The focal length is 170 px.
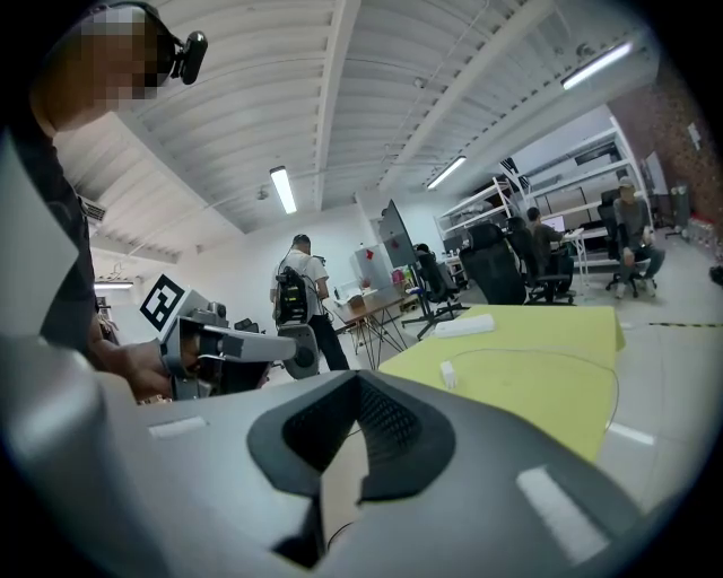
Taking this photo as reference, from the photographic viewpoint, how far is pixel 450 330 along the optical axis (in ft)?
1.911

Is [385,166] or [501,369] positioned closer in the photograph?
[501,369]

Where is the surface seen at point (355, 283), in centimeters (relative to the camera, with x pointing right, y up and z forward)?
(-7.4, 6.8, 266.1)

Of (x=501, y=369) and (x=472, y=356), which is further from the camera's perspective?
(x=472, y=356)

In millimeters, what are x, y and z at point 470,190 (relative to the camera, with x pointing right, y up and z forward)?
(3367, 2993, 4238)

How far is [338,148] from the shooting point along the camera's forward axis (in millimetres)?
2036

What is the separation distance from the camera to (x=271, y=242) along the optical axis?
322.5 centimetres

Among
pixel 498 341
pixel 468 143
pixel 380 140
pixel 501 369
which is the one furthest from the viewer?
pixel 468 143

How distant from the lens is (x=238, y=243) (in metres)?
3.054

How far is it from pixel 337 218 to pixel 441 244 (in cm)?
269.5

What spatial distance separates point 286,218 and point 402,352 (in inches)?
143.84

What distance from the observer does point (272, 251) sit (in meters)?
3.224

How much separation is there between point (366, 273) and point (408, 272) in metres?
0.791

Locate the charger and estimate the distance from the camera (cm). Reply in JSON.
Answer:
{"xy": [449, 374], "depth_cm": 35.2}

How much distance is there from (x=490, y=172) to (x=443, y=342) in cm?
503.2

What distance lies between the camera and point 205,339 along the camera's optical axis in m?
0.144

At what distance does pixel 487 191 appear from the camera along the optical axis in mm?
2553

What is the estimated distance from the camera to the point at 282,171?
5.224ft
